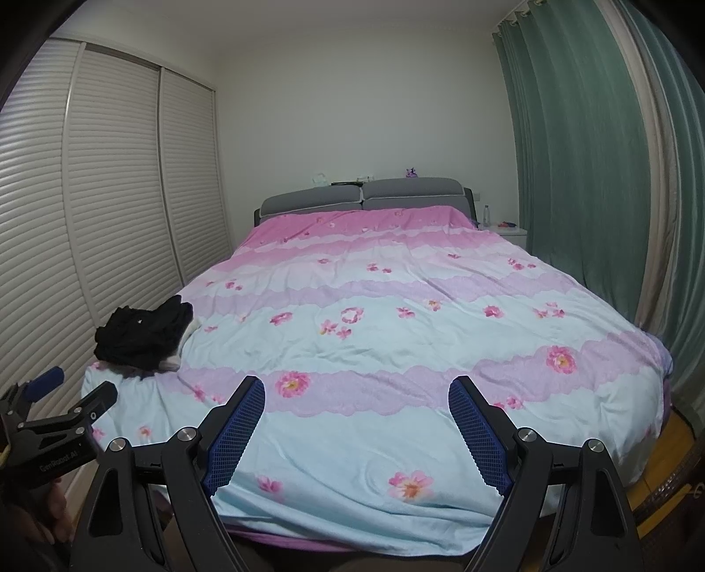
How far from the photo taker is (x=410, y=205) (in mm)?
2041

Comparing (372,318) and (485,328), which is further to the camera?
(372,318)

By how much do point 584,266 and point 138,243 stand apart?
118.79 inches

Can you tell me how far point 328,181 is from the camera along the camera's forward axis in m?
2.342

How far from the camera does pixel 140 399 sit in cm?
46.9

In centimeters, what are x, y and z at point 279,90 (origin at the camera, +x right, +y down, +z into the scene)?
(-75.7, -207.6, 198.0)

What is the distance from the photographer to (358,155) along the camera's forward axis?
224.6 centimetres

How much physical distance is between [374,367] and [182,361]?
1.698 feet

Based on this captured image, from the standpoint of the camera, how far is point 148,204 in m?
1.354

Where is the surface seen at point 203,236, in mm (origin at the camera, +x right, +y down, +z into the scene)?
(-1346, -584, 2073)

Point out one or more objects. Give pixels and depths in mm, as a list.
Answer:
- small nightstand (511,231): 2189 mm

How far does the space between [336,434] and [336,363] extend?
205 millimetres

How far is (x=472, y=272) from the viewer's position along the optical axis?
0.868 metres

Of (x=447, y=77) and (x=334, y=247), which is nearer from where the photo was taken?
(x=334, y=247)

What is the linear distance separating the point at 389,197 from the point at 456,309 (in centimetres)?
165.3

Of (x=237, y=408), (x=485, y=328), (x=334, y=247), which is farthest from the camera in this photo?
(x=334, y=247)

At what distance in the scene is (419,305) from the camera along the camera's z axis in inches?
29.20

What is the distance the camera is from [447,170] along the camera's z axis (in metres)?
2.224
